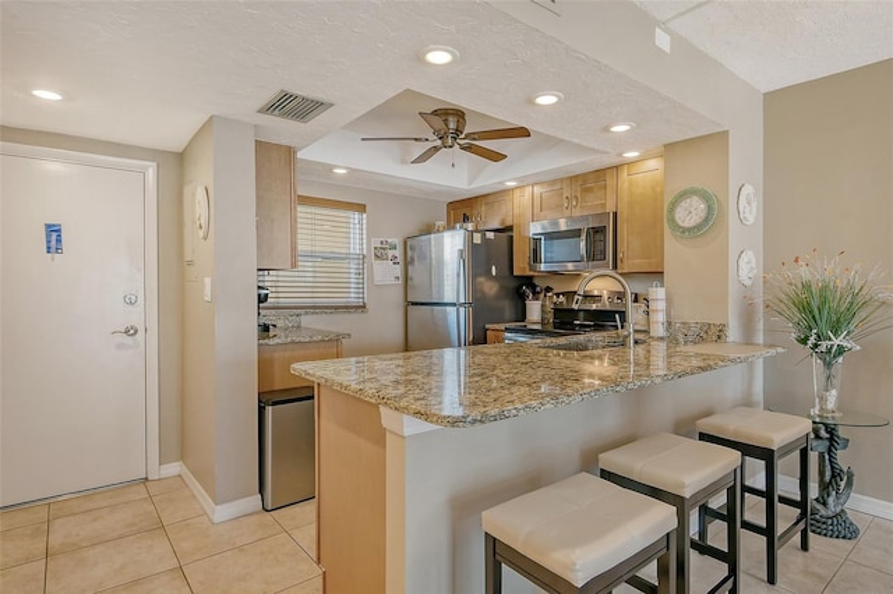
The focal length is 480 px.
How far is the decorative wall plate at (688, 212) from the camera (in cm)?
285.9
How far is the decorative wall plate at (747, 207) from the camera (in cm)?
282.8
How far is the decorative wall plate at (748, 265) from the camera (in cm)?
284.3
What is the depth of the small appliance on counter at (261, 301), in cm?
335.2
